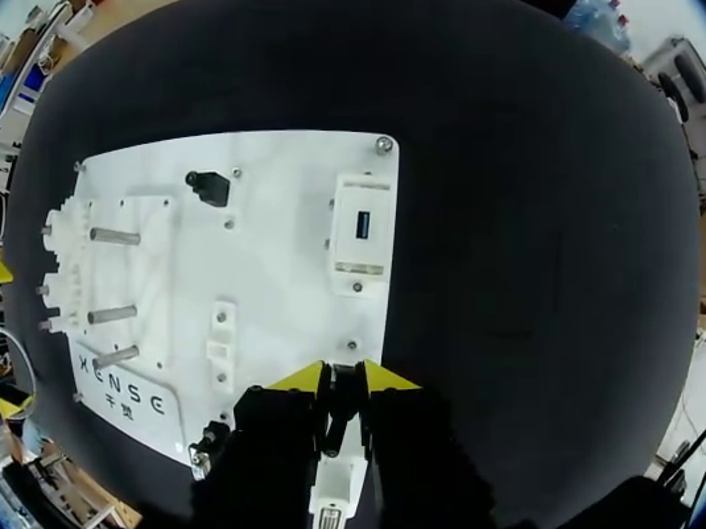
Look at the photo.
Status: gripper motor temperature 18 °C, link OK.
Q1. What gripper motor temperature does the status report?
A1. The gripper motor temperature is reported as 18 °C.

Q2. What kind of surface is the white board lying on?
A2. A plain black tabletop

Q3. whats closer to the camera the socket block at (329, 488) or the spot at (558, 115)
A3. the socket block at (329, 488)

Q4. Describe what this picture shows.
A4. A gripper with yellow-edged fingers reaches toward a white board fitted with metal pegs, white gears, a socket and small black parts on a black surface.

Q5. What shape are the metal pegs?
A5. Cylindrical rods

